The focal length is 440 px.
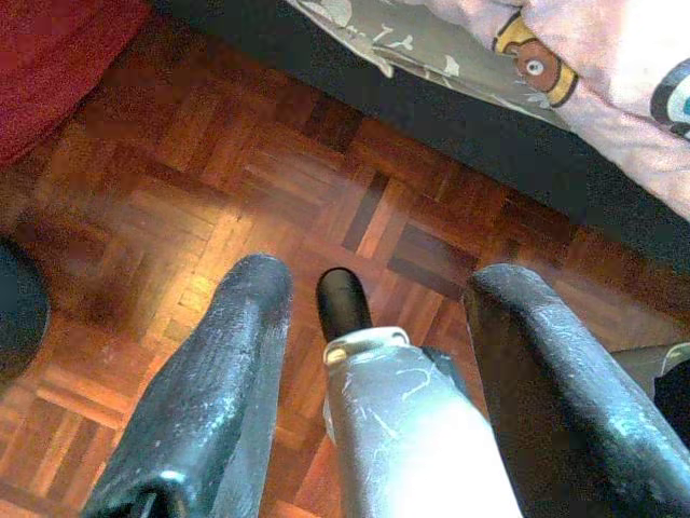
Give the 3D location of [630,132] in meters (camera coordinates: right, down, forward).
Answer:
(0.209, -0.092, 0.312)

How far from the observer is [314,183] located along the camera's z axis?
67.1 centimetres

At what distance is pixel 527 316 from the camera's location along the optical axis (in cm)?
7.3

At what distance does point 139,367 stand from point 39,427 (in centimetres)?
16.6

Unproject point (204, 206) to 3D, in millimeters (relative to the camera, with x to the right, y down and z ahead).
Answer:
(-214, -78, 657)

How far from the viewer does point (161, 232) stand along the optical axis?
25.68 inches

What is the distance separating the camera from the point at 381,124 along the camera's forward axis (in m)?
0.677

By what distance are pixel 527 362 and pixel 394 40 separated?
0.380 m

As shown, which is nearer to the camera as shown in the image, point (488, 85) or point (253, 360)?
point (253, 360)

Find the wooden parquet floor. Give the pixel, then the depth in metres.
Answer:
[216, 193], 0.660 metres

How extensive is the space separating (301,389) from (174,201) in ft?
1.134

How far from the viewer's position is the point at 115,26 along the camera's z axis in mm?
579

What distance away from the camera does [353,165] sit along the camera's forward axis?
2.217 feet

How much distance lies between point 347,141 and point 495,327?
2.037ft

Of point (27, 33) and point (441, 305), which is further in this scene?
point (441, 305)

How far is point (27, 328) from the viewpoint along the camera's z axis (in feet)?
1.854

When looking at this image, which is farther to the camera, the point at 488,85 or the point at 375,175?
the point at 375,175

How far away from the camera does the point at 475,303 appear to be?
0.098 m
